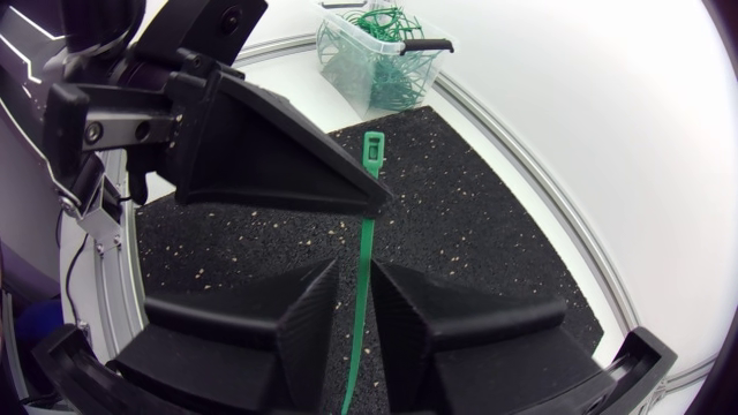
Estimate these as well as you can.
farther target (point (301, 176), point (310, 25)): point (310, 25)
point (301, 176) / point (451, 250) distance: 298 mm
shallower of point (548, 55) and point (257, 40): point (548, 55)
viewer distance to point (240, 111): 85 mm
